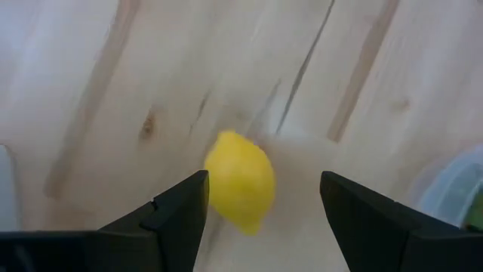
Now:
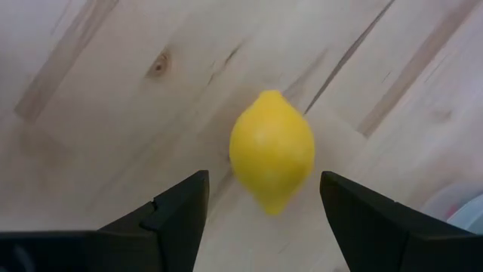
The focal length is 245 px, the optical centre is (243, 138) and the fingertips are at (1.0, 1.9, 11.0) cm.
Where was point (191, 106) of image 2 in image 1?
[178, 155]
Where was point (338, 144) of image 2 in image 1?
[313, 154]
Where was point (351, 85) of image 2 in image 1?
[309, 101]
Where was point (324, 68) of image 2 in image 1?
[282, 93]
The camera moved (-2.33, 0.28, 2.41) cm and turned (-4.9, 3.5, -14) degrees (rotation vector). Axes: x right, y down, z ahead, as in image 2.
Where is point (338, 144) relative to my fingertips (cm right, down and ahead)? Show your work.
Same point in image 1: (313, 154)
Lens distortion: small
With the camera's turn undone = (313, 154) rotated by (4.9, -3.5, 14) degrees = (294, 147)
Disparity in x = 294 - 338 = -44 px
Pixels from centre = 294 - 243 = 51 px
Depth = (focal length * move right - pixels from centre * move ahead) / disparity = (245 * (-2.33) - 51 * 2.41) / (-44) = (-570.85 - 122.91) / (-44) = -693.76 / (-44) = 15.8 cm
Right of the camera = (x - centre x) * depth / focal length = (338 - 243) * 15.8 / 245 = 6.1 cm
Down from the camera = (y - centre y) * depth / focal length = (144 - 138) * 15.8 / 245 = 0.4 cm
From the fingertips = (right, down, depth) - fingertips = (6.1, 0.4, 15.8) - (1.0, 1.9, 11.0) = (5.1, -1.5, 4.8) cm
Between the fingers? no
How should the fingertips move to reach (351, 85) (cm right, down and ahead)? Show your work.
Same point in image 1: (309, 101)
Lens distortion: small
With the camera's turn undone = (309, 101) rotated by (4.9, -3.5, 14) degrees = (304, 96)
Disparity in x = 304 - 351 = -47 px
Pixels from centre = 304 - 243 = 61 px
Depth = (focal length * move right - pixels from centre * move ahead) / disparity = (245 * (-2.33) - 61 * 2.41) / (-47) = (-570.85 - 147.01) / (-47) = -717.86 / (-47) = 15.3 cm
Right of the camera = (x - centre x) * depth / focal length = (351 - 243) * 15.3 / 245 = 6.7 cm
Down from the camera = (y - centre y) * depth / focal length = (85 - 138) * 15.3 / 245 = -3.3 cm
From the fingertips = (right, down, depth) - fingertips = (6.7, -3.3, 15.3) - (1.0, 1.9, 11.0) = (5.7, -5.2, 4.3) cm
Between the fingers? no
